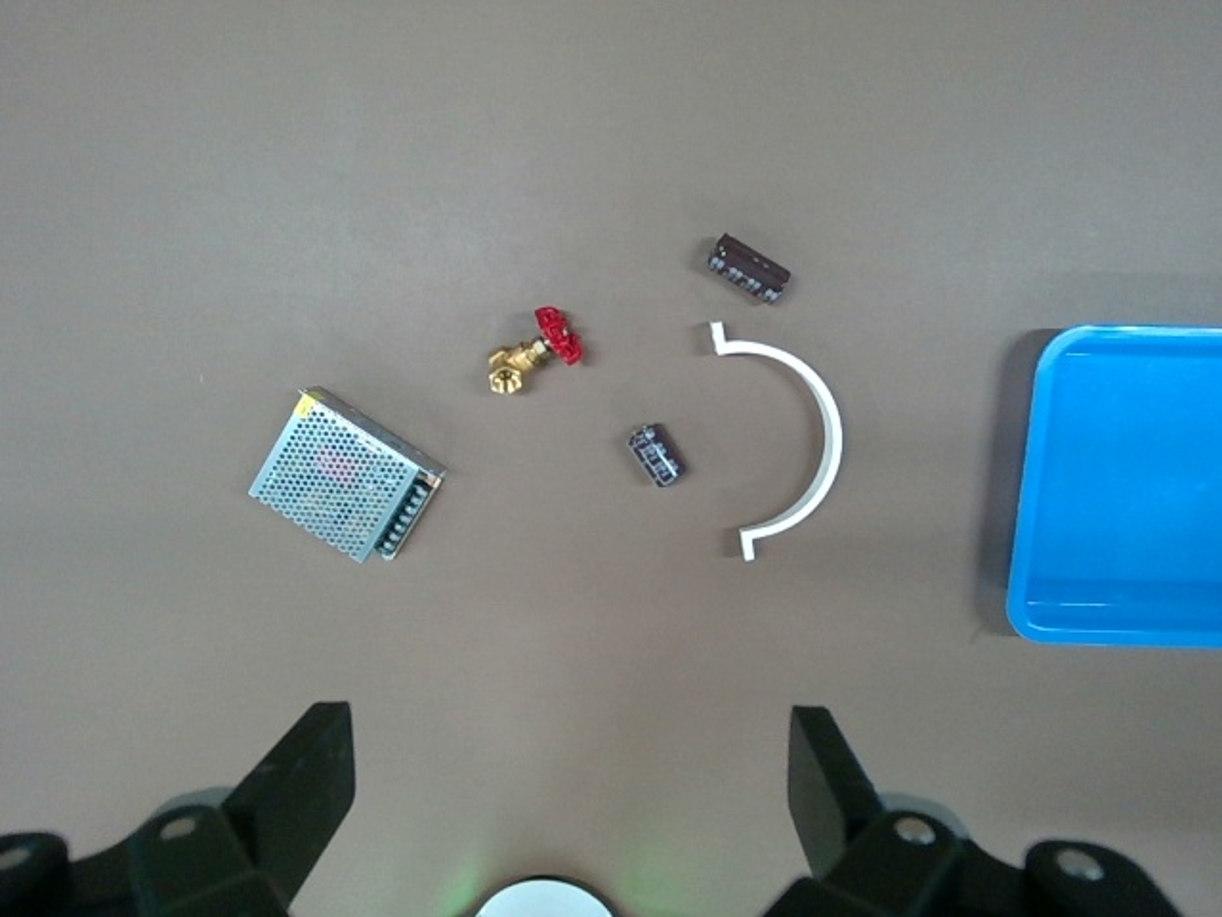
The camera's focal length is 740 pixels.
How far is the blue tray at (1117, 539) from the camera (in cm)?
61.2
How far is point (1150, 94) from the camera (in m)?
0.565
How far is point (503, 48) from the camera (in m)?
0.566
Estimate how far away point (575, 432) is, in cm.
62.0
